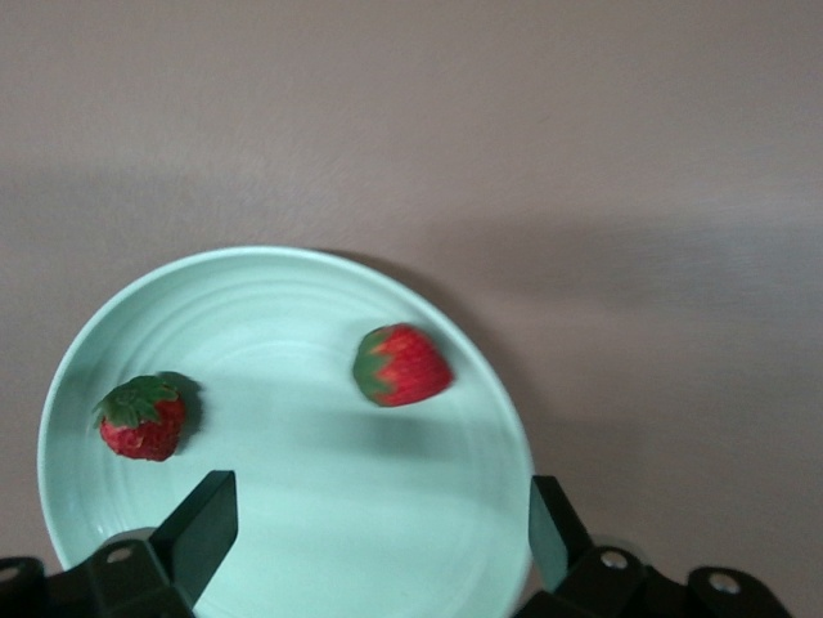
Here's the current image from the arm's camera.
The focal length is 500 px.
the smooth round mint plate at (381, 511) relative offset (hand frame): left: 0.4cm; down: 2.5cm; forward: 4.4cm
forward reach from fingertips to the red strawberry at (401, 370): 1.8cm
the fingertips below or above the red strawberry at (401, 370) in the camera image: below
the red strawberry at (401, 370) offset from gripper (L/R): right: 0.5cm
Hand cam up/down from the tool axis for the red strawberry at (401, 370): up
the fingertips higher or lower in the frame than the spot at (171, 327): lower
